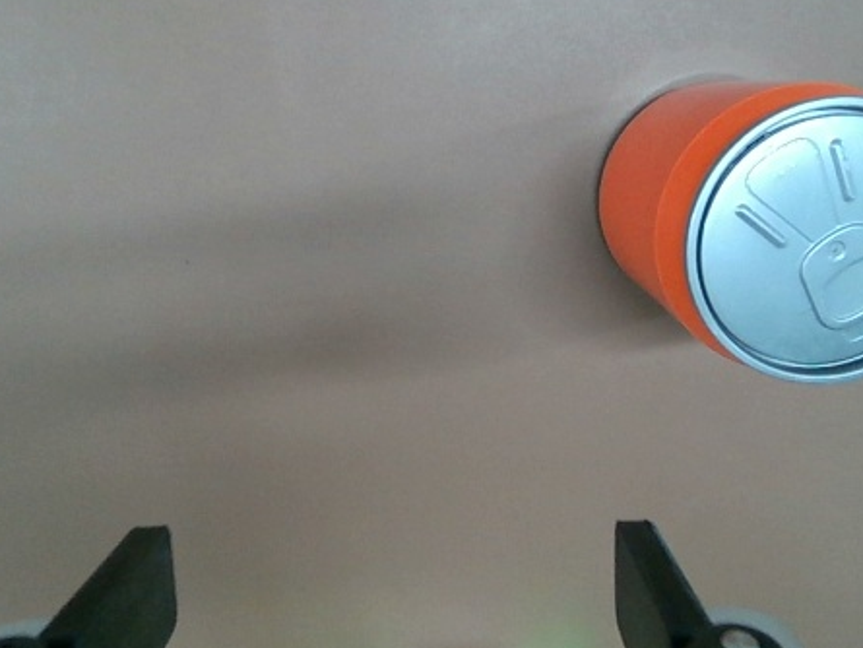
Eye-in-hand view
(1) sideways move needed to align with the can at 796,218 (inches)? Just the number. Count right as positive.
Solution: 8.2
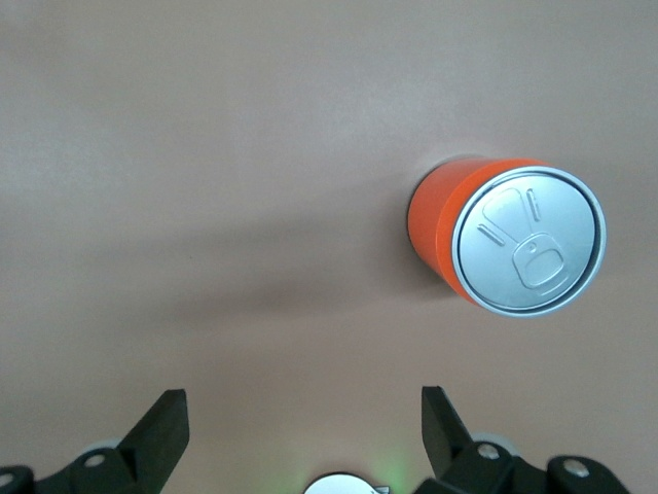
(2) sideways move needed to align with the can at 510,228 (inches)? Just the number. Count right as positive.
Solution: 8.0
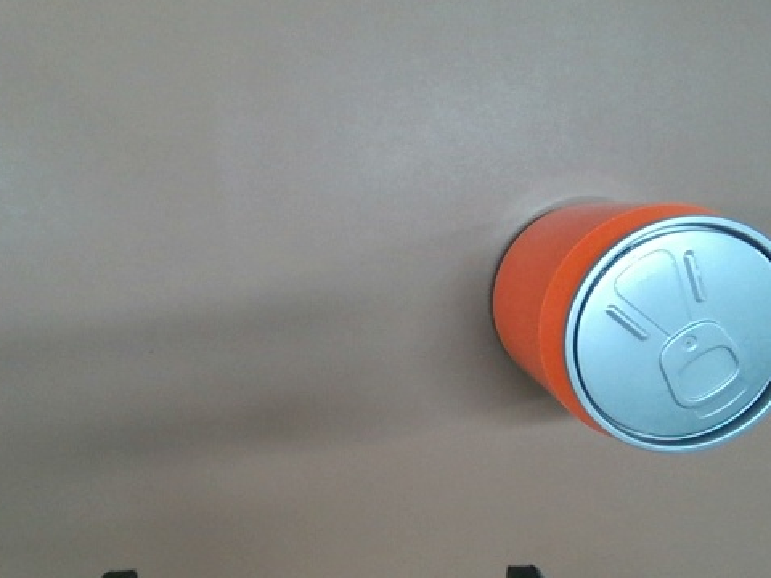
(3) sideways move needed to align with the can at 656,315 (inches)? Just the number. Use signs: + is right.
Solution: 8.2
